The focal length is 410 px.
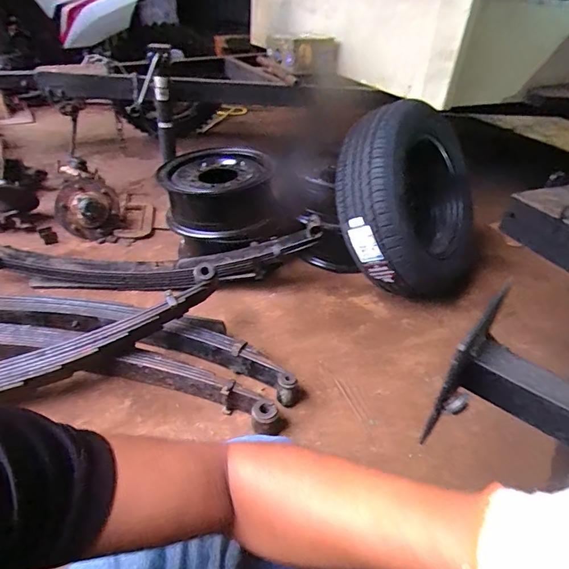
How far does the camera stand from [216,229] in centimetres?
136.6

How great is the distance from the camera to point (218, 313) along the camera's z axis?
4.424ft

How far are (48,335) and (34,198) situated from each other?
29.53 inches

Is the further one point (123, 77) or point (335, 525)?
point (123, 77)

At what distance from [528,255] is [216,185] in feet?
4.63

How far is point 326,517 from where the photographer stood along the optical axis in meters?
0.26

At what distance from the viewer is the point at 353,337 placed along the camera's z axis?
1265 mm

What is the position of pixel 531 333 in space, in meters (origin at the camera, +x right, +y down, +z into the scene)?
(0.884, 0.176, 1.452)

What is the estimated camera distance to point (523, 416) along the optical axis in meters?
0.46

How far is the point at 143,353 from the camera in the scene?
3.561 ft

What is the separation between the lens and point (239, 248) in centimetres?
135.5

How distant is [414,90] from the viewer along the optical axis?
157.5cm

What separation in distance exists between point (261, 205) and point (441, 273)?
65.9 cm

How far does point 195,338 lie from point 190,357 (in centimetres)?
6.1

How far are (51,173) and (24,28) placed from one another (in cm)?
63.9

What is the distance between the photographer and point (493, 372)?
47.1cm

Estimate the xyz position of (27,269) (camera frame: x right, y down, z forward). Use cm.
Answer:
(-84.4, -4.8, 133.1)

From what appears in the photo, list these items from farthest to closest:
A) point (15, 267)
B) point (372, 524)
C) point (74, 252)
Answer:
point (74, 252) > point (15, 267) > point (372, 524)

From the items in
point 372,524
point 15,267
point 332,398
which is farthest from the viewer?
point 15,267

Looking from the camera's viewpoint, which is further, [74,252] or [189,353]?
[74,252]

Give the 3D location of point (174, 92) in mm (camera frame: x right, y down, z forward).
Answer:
(-469, -817, 1728)

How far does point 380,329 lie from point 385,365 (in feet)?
0.43

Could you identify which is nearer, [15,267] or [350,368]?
[350,368]
